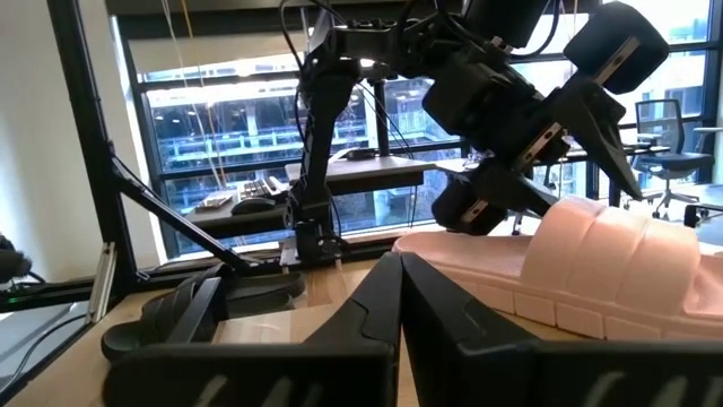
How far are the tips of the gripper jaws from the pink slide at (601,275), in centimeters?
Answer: 17.3
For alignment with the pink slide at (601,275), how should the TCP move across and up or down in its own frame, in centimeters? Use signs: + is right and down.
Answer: (13.1, 6.3)
